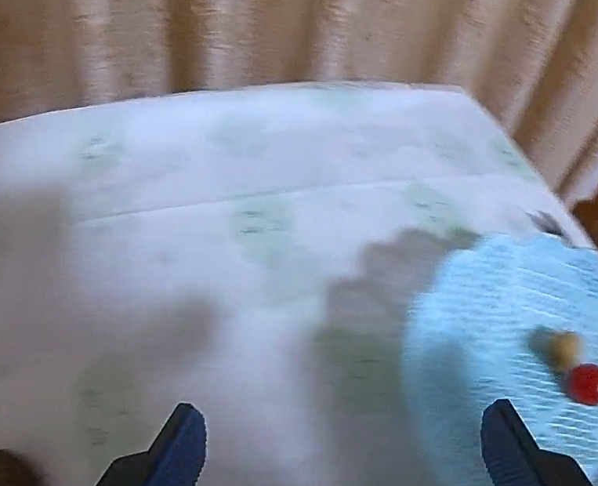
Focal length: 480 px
Of pixel (210, 377) and pixel (308, 156), the lower depth value goes to pixel (210, 377).
The camera sees pixel (72, 52) at a depth of 48.1 centimeters.
The camera sees pixel (58, 298) at a depth of 27.1 centimeters.
Of pixel (14, 128) and pixel (181, 367), the camera is farther from pixel (14, 128).
Pixel (210, 377) and pixel (14, 128) are 26.4 centimeters apart.
A straight line from pixel (474, 257) to pixel (308, 156) would be 16.8 centimeters long.
